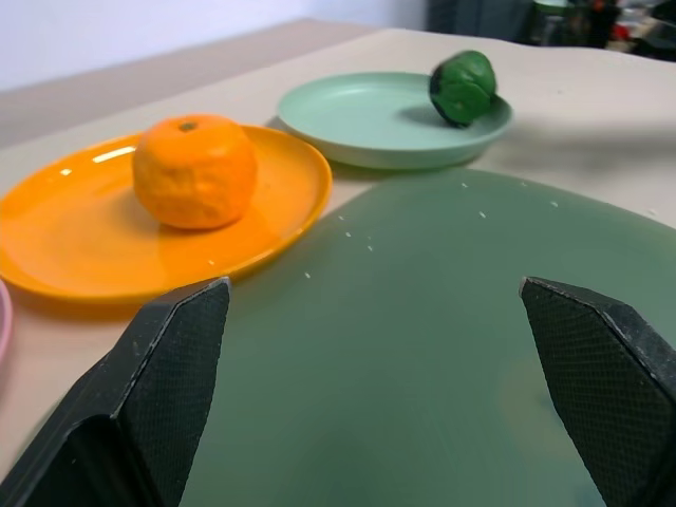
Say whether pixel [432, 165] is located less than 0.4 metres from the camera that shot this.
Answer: Yes
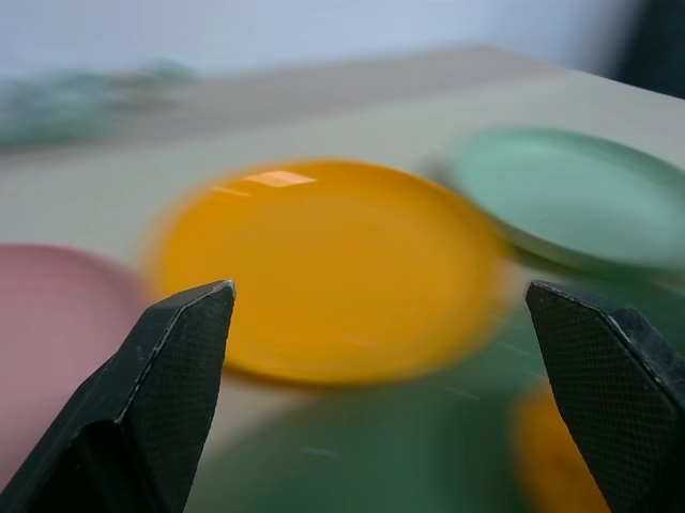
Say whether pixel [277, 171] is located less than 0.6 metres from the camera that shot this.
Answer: Yes
